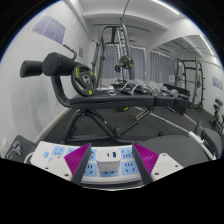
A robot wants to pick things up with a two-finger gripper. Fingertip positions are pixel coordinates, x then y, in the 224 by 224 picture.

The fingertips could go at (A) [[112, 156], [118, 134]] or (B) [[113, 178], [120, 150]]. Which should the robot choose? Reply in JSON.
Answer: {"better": "B", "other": "finger_hits_object"}

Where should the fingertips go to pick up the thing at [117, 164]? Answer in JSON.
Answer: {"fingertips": [[88, 165], [128, 162]]}

